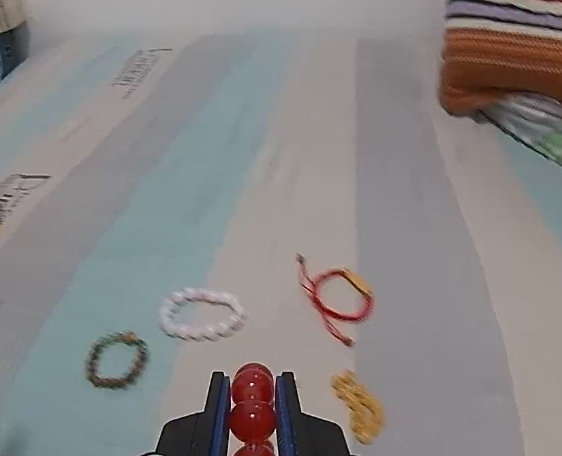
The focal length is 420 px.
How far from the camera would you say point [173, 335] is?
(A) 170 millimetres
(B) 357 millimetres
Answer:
(B)
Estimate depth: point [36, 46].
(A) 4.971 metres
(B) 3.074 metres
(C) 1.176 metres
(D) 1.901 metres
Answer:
(C)
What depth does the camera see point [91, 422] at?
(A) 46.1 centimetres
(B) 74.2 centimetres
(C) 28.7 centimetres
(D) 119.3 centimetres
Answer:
(C)
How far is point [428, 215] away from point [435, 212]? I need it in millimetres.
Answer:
15 millimetres.
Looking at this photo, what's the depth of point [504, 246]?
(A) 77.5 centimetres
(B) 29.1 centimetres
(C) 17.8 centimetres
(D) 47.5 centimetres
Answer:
(D)
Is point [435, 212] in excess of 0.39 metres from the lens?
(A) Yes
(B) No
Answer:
(A)
